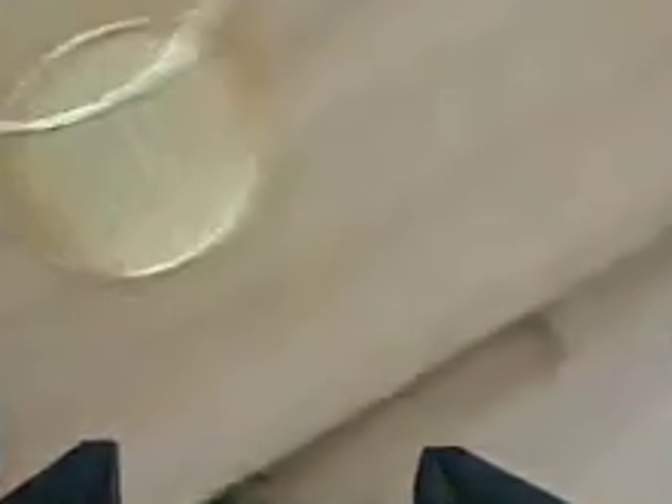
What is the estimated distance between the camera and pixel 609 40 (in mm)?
290

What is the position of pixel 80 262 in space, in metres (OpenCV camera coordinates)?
(-0.073, 0.003, 0.276)

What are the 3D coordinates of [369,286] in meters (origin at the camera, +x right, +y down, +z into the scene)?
(0.008, 0.010, 0.272)

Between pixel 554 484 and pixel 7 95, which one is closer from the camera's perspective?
pixel 7 95

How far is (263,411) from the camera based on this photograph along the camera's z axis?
0.263m

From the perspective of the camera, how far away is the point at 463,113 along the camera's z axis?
0.936 ft

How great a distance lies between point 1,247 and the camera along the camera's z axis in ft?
0.911

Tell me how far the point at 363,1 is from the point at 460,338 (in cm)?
10.3

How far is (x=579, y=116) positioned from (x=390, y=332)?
0.258ft

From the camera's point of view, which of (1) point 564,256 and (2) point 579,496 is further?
(2) point 579,496

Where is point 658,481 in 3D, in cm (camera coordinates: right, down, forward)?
(12.3, 9.0, 40.0)

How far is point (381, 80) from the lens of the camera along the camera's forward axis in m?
0.289

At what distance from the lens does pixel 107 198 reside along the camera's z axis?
27.7cm

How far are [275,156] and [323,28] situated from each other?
0.041 metres

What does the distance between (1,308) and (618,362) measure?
253 millimetres

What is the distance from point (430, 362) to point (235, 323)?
0.053 meters

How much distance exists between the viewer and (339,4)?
29.6 centimetres

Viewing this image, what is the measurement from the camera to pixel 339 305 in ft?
0.888

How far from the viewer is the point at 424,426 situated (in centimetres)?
40.8

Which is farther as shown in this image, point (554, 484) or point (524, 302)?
point (554, 484)

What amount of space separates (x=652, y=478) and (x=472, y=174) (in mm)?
183
